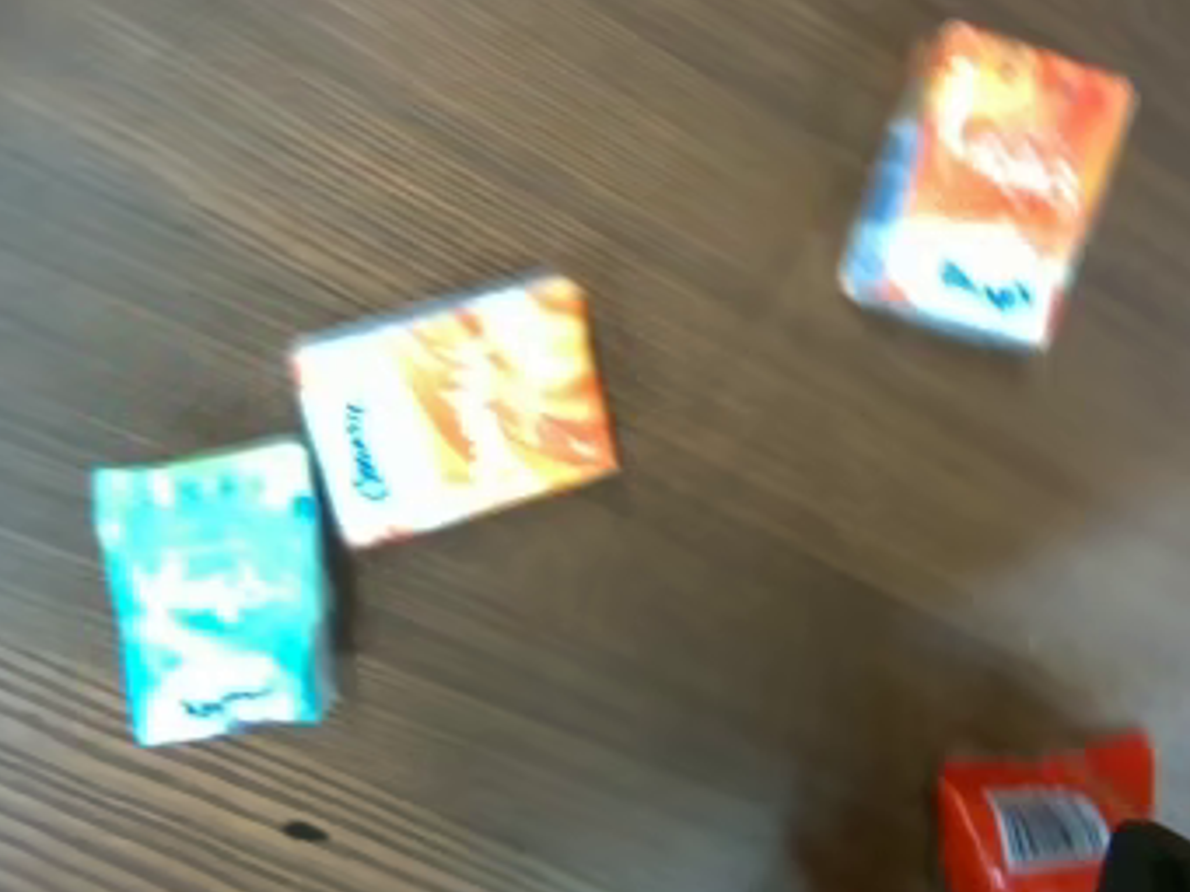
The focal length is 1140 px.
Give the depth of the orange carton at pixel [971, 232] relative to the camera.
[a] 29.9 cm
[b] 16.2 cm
[a] 29.9 cm
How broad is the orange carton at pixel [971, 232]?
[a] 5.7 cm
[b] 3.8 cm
[a] 5.7 cm
